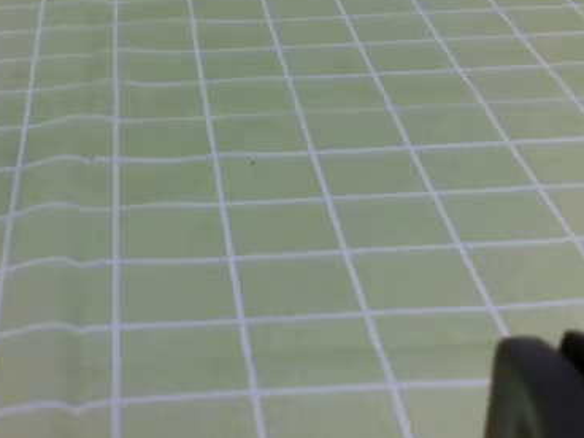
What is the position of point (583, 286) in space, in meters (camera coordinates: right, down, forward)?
(0.111, 0.026, 0.387)

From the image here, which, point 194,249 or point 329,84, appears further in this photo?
point 329,84

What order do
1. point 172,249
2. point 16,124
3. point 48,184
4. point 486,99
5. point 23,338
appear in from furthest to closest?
point 486,99 > point 16,124 > point 48,184 > point 172,249 > point 23,338

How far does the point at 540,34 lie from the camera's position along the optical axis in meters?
0.587

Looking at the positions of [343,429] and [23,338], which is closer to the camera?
[343,429]

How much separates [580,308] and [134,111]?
0.778 feet

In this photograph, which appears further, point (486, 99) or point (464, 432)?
point (486, 99)

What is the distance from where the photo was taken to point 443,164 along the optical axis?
0.459 m

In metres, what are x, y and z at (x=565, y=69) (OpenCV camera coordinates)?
(0.148, -0.082, 0.548)

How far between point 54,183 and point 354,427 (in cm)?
19.0

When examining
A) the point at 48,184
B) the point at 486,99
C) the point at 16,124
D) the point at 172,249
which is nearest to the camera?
the point at 172,249

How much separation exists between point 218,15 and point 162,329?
29.9 cm

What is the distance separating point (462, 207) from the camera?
429 mm

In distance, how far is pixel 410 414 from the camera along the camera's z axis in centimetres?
32.4

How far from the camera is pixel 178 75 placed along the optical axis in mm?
527

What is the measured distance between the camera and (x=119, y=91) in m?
0.510

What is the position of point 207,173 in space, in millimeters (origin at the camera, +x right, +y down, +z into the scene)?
(-39, -21, 443)

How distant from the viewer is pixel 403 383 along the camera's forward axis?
0.336 metres

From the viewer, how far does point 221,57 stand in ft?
1.799

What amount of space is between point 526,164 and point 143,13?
0.859ft

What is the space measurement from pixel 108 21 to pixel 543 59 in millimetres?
255

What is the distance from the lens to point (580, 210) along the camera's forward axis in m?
0.431

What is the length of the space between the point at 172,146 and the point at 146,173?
0.028m
